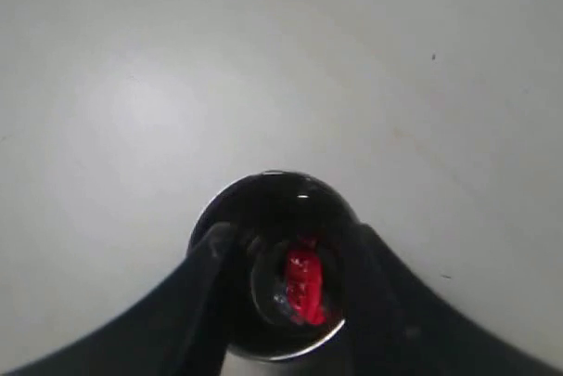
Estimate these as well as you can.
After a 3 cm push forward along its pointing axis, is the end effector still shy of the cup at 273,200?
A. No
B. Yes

B.

